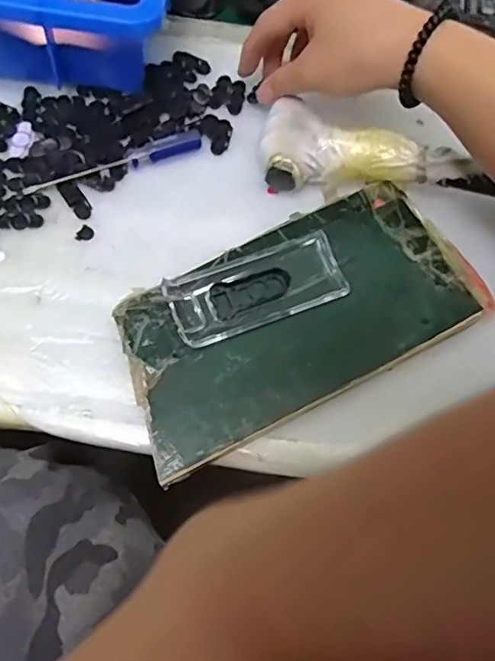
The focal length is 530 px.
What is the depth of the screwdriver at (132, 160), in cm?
36.2
